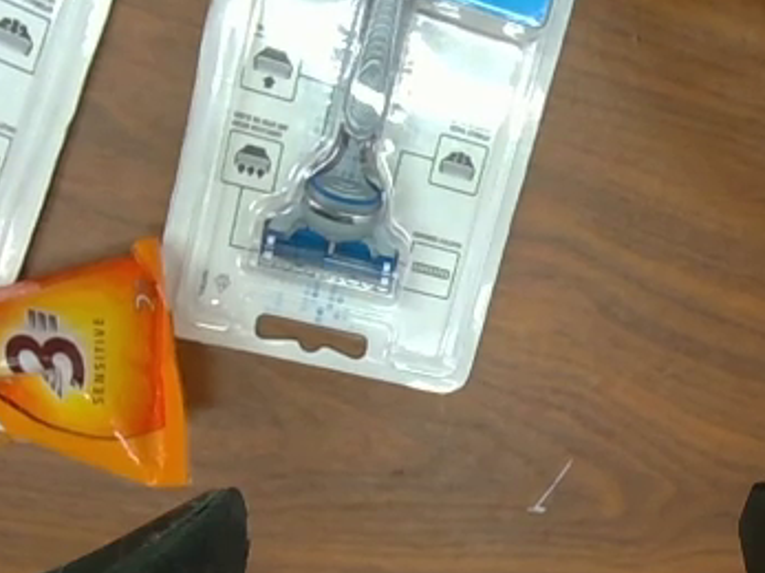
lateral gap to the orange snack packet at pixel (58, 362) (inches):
4.6 to the left
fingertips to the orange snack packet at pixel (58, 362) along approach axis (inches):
2.9
